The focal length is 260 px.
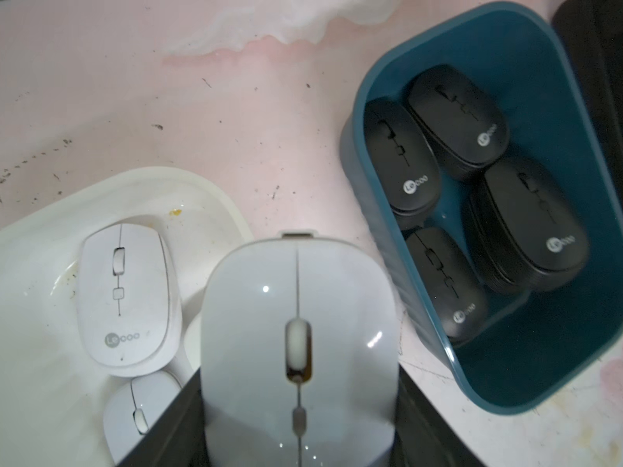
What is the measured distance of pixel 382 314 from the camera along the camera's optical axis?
0.245ft

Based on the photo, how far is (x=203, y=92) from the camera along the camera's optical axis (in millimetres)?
194

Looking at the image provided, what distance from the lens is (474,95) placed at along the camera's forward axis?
0.214 meters

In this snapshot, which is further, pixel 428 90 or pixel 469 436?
pixel 469 436

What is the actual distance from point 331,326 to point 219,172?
16.4 centimetres

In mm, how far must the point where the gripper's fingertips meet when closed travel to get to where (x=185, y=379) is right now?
129

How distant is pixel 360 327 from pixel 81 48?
9.96 inches

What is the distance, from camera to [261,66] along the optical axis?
20.2 centimetres

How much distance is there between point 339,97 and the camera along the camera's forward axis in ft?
0.712

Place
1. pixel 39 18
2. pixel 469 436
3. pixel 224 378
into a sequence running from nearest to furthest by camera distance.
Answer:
pixel 224 378 < pixel 39 18 < pixel 469 436

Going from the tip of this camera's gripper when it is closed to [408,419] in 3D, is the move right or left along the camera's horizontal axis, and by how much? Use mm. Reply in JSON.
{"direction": "right", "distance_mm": 31}

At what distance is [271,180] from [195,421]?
0.532ft

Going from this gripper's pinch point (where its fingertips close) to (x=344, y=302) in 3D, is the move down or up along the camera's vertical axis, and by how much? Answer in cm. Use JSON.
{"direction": "up", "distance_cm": 3.1}

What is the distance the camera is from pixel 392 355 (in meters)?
0.075

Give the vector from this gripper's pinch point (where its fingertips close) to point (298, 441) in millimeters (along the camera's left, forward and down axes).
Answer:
(-1, -24, 4)

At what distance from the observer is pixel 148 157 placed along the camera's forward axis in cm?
18.8

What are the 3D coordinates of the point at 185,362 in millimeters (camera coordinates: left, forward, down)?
(90, 185, 87)

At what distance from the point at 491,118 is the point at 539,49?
4.6cm

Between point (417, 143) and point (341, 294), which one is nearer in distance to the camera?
point (341, 294)

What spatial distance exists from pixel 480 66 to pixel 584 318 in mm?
208

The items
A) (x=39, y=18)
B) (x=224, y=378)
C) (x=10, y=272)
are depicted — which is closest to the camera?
(x=224, y=378)

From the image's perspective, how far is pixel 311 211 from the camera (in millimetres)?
217

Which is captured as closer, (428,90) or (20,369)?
(20,369)

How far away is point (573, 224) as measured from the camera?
19.6 cm

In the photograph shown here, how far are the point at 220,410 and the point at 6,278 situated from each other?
0.178 metres

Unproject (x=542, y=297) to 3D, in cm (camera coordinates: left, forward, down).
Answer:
(-21.0, 25.2, 5.4)

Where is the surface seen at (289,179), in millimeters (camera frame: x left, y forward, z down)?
(19, 211, -41)
